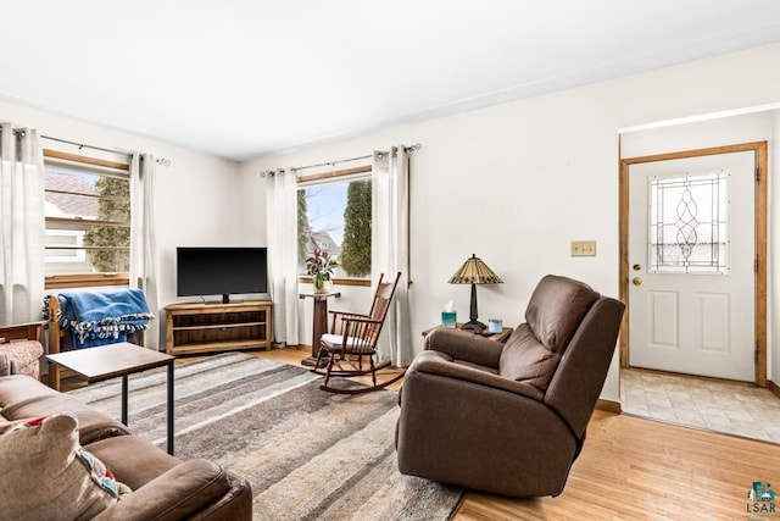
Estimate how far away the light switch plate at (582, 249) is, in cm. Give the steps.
Edge pixels: (570, 248), (596, 248)
True size ≈ 19.9 cm
Size in the image = 596 - 570 = 26 px
Focal length ≈ 380 px
Distance = focal length × true size / size in the image = 380 × 19.9 / 26 = 290.8 cm
